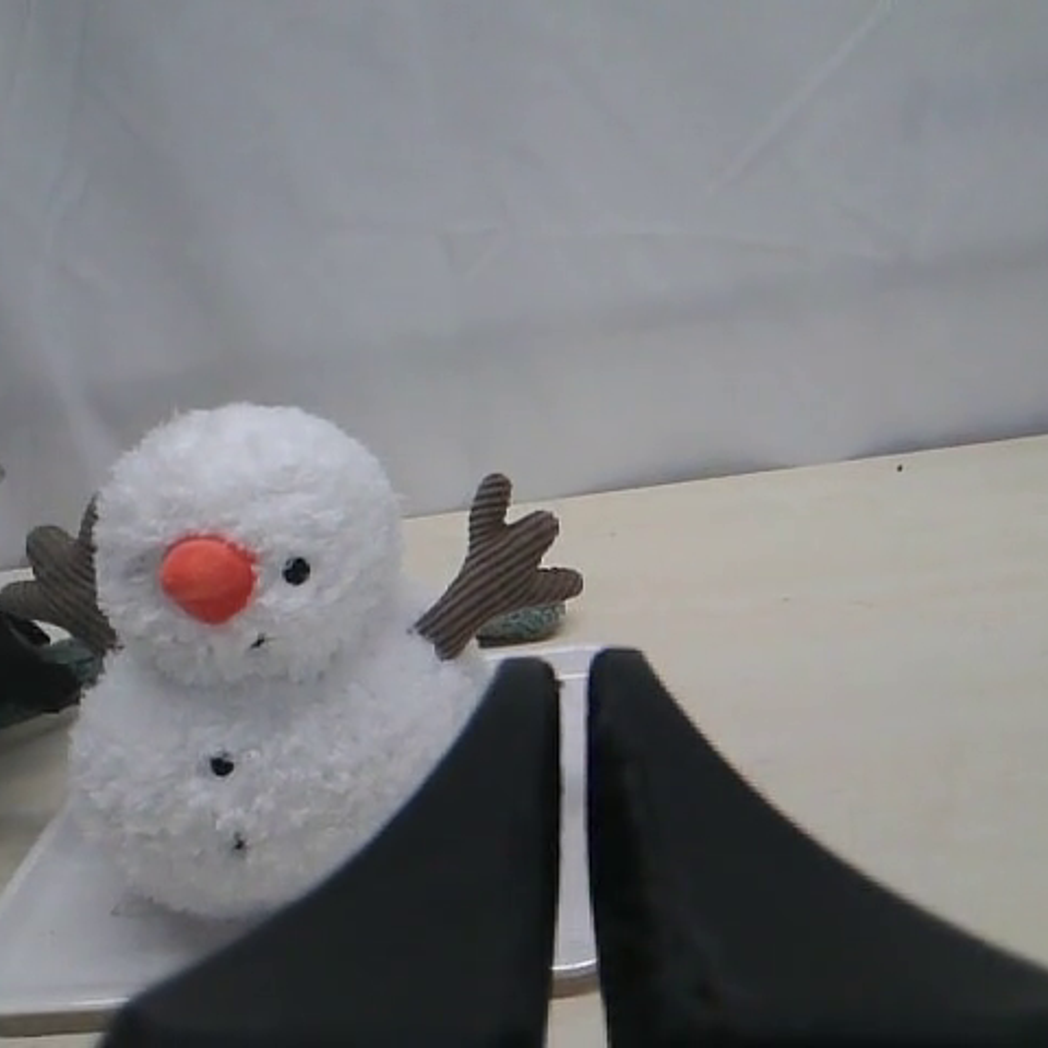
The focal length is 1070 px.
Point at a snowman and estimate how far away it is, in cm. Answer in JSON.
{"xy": [284, 688], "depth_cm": 36.4}
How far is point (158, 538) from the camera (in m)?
0.347
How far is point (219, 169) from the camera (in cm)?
64.3
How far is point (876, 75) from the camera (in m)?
0.604
